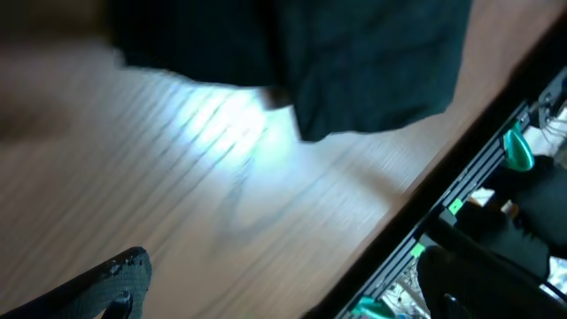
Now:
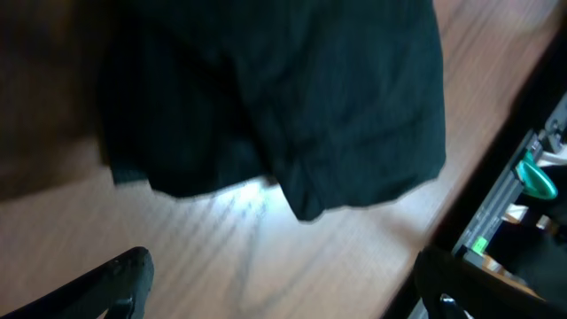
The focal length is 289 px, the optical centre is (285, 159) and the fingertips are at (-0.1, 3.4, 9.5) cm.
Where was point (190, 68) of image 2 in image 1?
out of view
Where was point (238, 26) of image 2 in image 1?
out of view
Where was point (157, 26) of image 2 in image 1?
out of view
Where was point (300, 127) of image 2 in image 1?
[323, 28]
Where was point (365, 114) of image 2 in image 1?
[391, 23]
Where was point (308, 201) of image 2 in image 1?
[316, 119]
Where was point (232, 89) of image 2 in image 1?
out of view
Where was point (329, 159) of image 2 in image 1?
[345, 73]
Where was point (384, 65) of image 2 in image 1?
out of view
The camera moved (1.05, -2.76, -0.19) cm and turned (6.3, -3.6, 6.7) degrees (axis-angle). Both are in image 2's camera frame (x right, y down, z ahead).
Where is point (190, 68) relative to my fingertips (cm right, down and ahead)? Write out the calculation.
Same point in image 1: out of view, so can't triangulate
Depth by eye ≈ 10.2 cm
Right of the camera = (x − centre x) × depth / focal length = (190 − 285) × 10.2 / 289 = -3.4 cm
Down from the camera = (y − centre y) × depth / focal length = (68 − 159) × 10.2 / 289 = -3.2 cm
Offset = (right, down, depth) − fingertips = (-3.4, -3.2, 10.2) − (-0.1, 3.4, 9.5) = (-3.3, -6.6, 0.7) cm
Would closing now pinch that exact spot? no
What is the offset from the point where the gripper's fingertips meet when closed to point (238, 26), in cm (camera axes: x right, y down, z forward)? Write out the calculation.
Same point in image 1: out of view, so can't triangulate
Depth by eye ≈ 8.9 cm
Right of the camera = (x − centre x) × depth / focal length = (238 − 285) × 8.9 / 289 = -1.4 cm
Down from the camera = (y − centre y) × depth / focal length = (26 − 159) × 8.9 / 289 = -4.1 cm
Offset = (right, down, depth) − fingertips = (-1.4, -4.1, 8.9) − (-0.1, 3.4, 9.5) = (-1.3, -7.5, -0.6) cm
Would closing now pinch that exact spot? no
